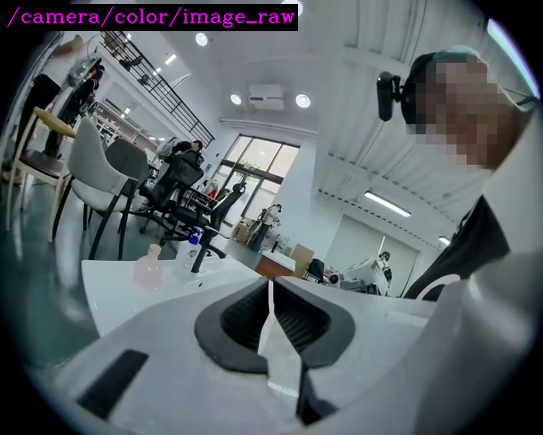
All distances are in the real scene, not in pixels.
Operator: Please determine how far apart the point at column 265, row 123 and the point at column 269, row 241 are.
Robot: Close to 5.00 metres.
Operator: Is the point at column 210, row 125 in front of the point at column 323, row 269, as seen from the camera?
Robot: No
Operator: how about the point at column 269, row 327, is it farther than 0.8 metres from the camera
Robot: No
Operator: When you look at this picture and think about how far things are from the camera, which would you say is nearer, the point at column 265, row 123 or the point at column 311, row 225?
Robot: That's the point at column 311, row 225.
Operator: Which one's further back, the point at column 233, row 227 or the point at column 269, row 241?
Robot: The more distant is the point at column 233, row 227.
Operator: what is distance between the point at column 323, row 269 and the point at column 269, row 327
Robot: Approximately 3.70 metres.
